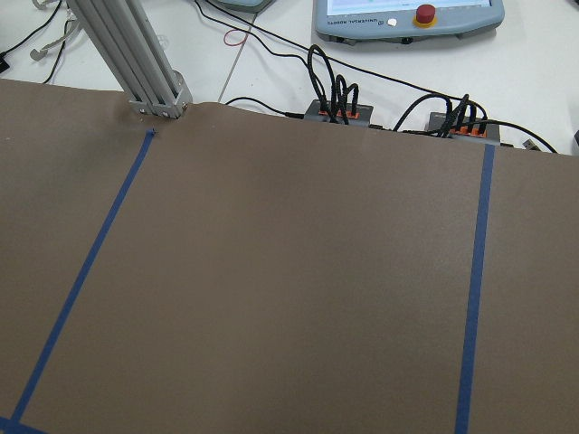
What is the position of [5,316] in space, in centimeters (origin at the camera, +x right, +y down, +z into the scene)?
(-30.3, 10.7, 44.3)

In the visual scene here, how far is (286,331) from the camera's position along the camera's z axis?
40.1 cm

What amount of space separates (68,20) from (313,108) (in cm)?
56.4

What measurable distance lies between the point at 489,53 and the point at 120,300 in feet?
2.087

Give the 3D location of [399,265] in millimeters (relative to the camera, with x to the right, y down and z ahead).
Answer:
(110, 50, 417)

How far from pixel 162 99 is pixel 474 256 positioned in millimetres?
397

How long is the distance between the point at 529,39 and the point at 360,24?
0.266 m

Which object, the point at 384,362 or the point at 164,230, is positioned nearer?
the point at 384,362

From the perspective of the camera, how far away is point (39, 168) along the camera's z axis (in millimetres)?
529

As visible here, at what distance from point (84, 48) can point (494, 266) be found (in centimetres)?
78.4

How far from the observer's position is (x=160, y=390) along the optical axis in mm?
391

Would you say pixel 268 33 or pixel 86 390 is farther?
pixel 268 33

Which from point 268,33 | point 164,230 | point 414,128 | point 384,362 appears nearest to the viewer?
point 384,362

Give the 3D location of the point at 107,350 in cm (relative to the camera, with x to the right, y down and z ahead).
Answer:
(-18.1, 13.4, 41.4)

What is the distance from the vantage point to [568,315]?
377mm

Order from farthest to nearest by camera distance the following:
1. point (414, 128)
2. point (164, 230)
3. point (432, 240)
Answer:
point (414, 128)
point (164, 230)
point (432, 240)

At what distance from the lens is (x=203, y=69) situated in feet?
2.364

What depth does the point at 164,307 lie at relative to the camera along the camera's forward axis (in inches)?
16.79

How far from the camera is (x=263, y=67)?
2.311 feet

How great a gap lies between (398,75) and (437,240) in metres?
0.340

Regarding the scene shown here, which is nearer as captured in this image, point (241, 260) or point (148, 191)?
point (241, 260)

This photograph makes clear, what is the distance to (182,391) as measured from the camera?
0.388 meters

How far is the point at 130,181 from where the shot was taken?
0.503m
